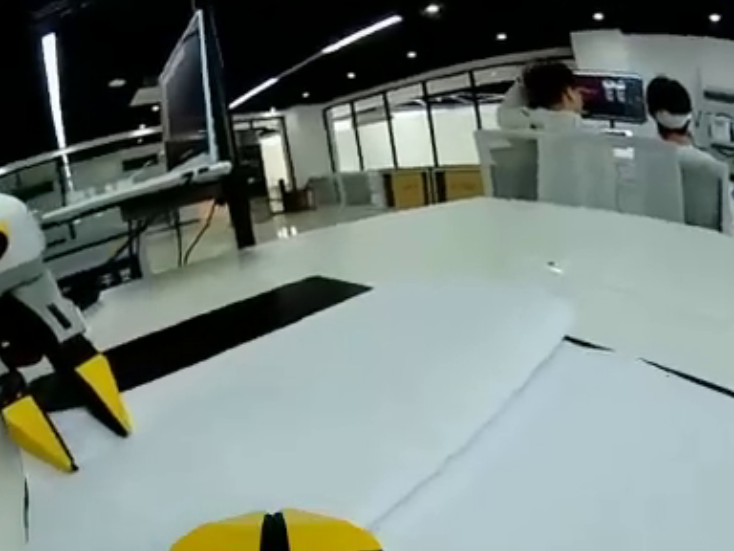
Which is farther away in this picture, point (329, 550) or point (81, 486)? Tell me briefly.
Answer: Point (81, 486).
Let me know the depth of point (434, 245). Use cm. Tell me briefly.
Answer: The depth is 55.8 centimeters.
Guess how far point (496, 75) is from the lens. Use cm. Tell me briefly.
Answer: That's 527.0 centimeters.
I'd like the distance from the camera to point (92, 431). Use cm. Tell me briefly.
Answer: I'd say 18.0 centimeters.
